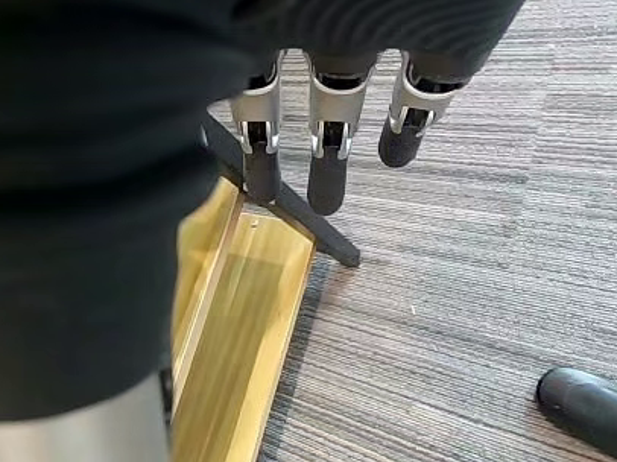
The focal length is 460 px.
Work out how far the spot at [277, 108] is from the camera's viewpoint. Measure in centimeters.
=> 12.9 cm or so.
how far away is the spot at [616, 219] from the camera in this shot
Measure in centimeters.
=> I'd say 51.6 cm.
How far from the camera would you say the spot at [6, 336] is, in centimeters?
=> 5.0 cm from the camera.
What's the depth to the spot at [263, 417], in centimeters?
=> Looks like 51.9 cm.
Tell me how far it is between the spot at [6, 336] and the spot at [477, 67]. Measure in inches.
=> Around 3.8 in, point to point.
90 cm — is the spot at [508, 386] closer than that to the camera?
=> Yes.
